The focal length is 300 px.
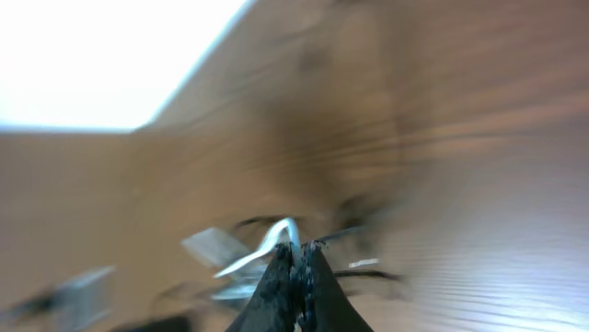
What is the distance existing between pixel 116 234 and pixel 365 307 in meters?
0.800

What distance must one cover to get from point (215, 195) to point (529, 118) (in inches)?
21.10

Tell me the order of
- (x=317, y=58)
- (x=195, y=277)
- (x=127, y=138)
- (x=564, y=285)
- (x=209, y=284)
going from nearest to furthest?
(x=564, y=285)
(x=317, y=58)
(x=209, y=284)
(x=195, y=277)
(x=127, y=138)

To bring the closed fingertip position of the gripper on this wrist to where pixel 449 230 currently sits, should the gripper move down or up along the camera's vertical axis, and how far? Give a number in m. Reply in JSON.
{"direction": "down", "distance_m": 0.030}

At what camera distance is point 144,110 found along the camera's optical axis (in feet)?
2.777

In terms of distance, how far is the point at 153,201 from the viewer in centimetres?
93.0

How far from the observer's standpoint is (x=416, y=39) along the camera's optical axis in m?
0.306

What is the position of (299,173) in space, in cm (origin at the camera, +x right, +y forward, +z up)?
(1.2, 44.2, -1.4)

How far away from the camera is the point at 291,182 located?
0.457 m

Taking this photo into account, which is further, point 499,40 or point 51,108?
point 51,108

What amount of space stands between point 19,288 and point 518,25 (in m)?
1.063

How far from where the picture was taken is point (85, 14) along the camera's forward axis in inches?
18.60

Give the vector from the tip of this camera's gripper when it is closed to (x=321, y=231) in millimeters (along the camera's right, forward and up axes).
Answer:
(42, 321, -58)

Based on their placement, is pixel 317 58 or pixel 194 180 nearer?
pixel 317 58

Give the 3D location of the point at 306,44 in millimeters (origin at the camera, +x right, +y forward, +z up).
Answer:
(21, 418, 167)

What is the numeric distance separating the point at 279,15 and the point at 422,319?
1.469ft

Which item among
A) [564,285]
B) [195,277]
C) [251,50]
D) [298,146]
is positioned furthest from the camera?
[195,277]

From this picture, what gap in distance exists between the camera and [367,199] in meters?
0.359

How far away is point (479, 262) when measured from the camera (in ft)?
0.901

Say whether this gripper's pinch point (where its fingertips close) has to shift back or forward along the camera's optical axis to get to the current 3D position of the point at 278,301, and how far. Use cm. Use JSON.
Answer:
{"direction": "back", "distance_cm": 3.2}

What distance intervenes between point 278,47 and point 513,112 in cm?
32.8

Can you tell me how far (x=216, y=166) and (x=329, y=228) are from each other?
311mm

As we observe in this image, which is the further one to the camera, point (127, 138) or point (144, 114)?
point (127, 138)

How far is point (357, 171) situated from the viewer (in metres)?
0.368

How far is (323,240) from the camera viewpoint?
0.415m

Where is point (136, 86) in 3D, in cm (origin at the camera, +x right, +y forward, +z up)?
(-37.1, 71.1, 18.7)

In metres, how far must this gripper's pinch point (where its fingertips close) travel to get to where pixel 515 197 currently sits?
0.247
